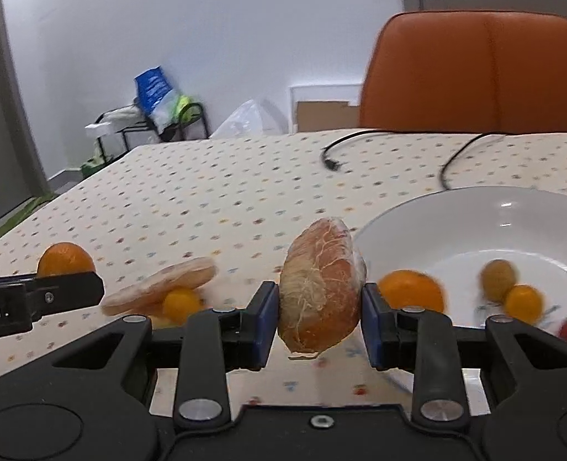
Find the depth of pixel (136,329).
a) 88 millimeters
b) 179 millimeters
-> a)
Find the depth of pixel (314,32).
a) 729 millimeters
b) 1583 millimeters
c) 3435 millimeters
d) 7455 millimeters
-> b)
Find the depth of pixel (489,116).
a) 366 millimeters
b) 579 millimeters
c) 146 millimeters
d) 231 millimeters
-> b)
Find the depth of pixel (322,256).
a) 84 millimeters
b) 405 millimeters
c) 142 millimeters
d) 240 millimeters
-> c)
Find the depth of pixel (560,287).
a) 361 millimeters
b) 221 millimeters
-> b)
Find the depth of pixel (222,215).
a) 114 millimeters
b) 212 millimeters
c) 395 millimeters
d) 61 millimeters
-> c)
